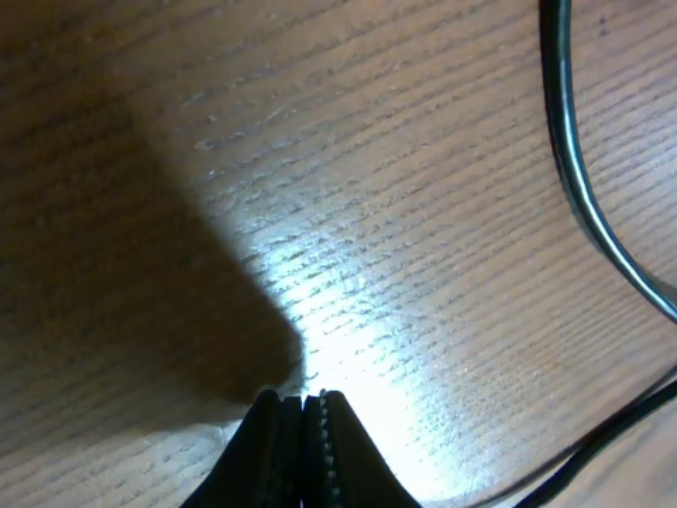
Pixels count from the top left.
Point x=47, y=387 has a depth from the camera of 7.6cm.
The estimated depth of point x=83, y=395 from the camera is 8.0cm.
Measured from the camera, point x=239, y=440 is 7.0cm away.
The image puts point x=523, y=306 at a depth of 12.3cm.
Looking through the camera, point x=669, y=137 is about 12.5cm away.
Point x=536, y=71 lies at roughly 9.9cm from the camera.
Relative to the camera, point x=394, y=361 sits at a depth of 11.0cm.
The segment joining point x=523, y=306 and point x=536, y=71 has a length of 5.8cm.
